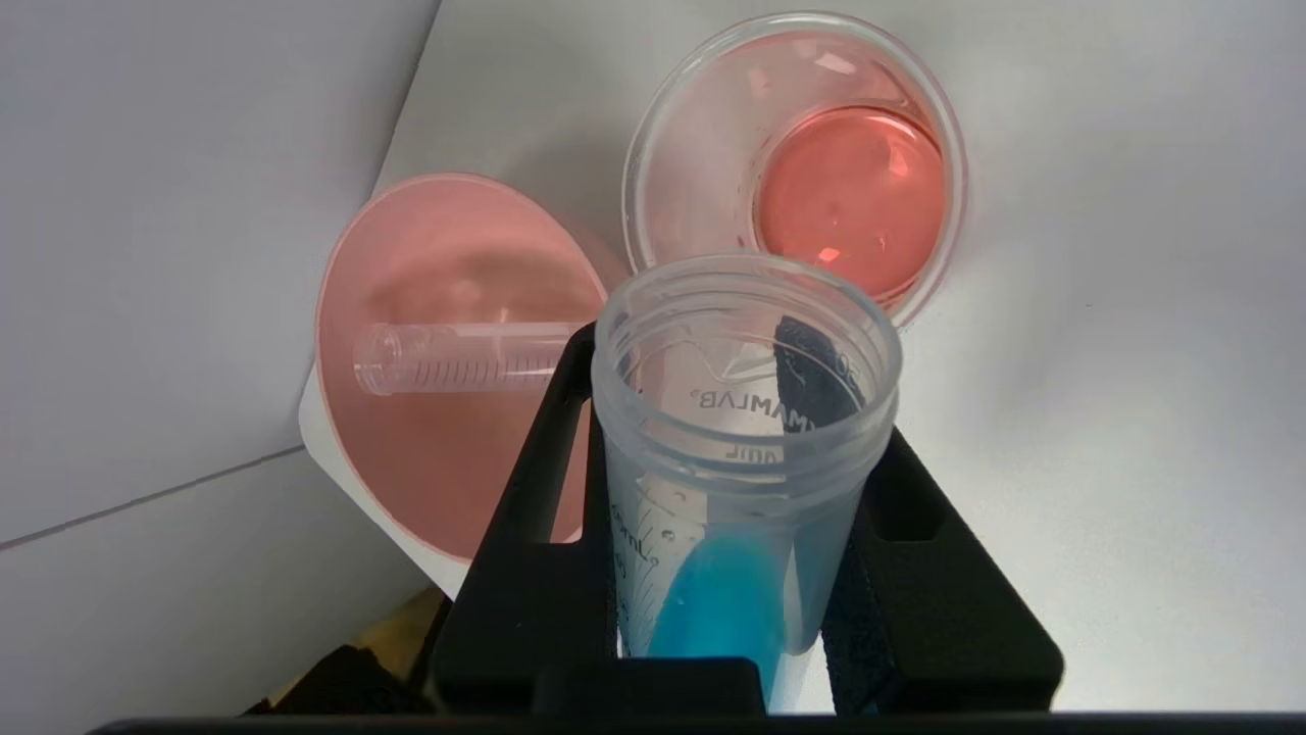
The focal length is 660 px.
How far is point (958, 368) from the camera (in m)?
0.242
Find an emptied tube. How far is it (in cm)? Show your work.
Position in the image: (463, 355)
Edge pixels: (462, 324), (463, 392)
Apparent size = √((463 − 462)² + (392 − 324)²) = 68 px
Physical size ≈ 2.9 cm
Depth = focal length × physical size / apparent size = 660 × 2.9 / 68 = 28.1 cm
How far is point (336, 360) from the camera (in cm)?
27.8
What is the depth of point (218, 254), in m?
0.294
